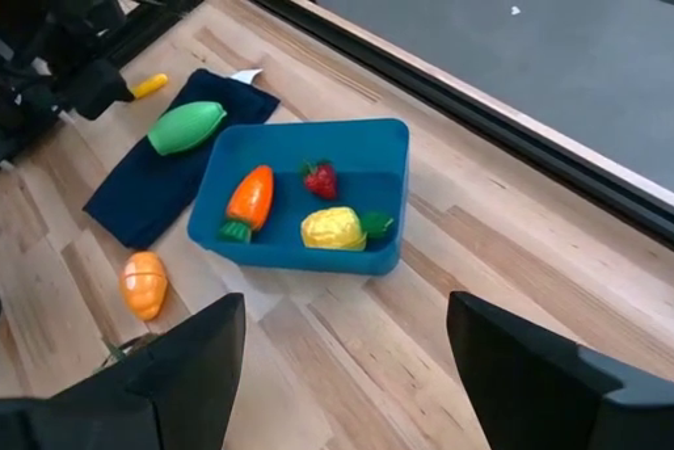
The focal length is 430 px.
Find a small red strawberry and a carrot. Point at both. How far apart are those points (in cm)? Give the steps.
Small red strawberry: pixel (319, 175), depth ≈ 40.4 cm
Carrot: pixel (248, 207), depth ≈ 40.6 cm
Gap across the image ≈ 7.4 cm
Depth gap = 40.6 - 40.4 = 0.2 cm
Straight-line distance = sqrt(gap across the image^2 + depth gap^2) = sqrt(7.4^2 + 0.2^2) = 7.4 cm
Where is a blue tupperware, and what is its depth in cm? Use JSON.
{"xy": [362, 144], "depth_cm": 39.5}
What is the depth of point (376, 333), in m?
0.35
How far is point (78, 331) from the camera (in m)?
0.44
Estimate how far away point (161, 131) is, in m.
0.48
